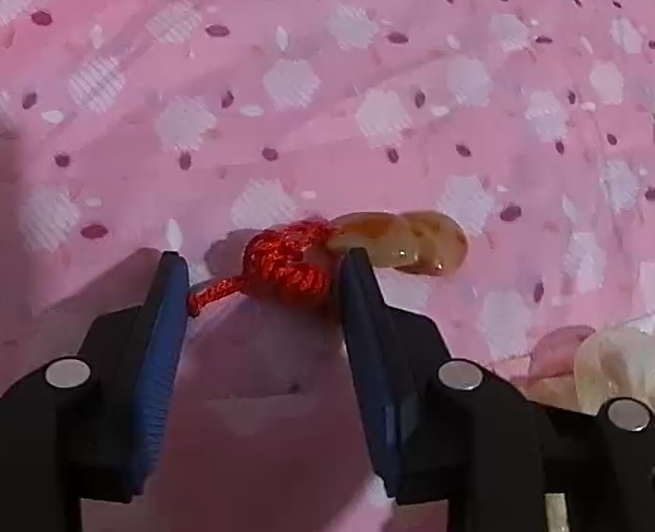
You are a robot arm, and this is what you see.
Question: Looking at this photo, would you say point (96, 366) is nearer to the camera than point (544, 264)?
Answer: Yes

Question: what is distance between point (558, 336) and point (155, 130)
Tell me briefly.
Answer: Close to 11.5 centimetres.

Question: What is the depth value of point (155, 130)? Answer in a sentence.
Answer: The depth is 13.8 centimetres.

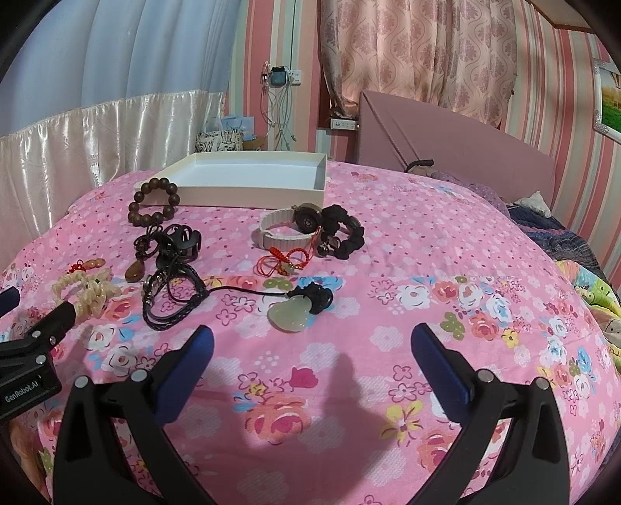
Question: Looking at this photo, would you say point (225, 217) is nearer to the camera than point (111, 312)?
Answer: No

Question: what is distance between point (225, 217) and point (240, 399)
Tell me briefly.
Answer: Close to 25.1 centimetres.

Question: What is the depth value of point (373, 151)? Answer in a sentence.
Answer: The depth is 122.9 centimetres.

